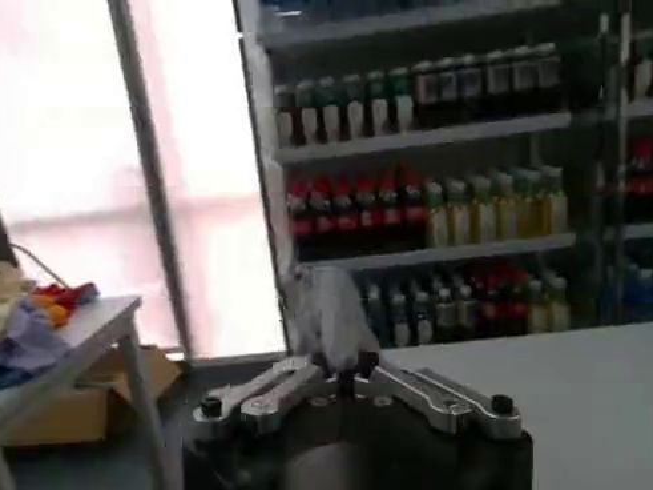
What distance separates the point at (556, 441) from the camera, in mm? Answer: 429 millimetres
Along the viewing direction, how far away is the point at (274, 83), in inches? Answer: 64.3 inches
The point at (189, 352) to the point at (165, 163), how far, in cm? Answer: 92.5 centimetres
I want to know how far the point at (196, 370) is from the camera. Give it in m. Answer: 2.207 metres
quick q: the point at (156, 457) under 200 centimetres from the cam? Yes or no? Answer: yes
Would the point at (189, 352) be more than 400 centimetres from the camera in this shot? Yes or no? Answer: no
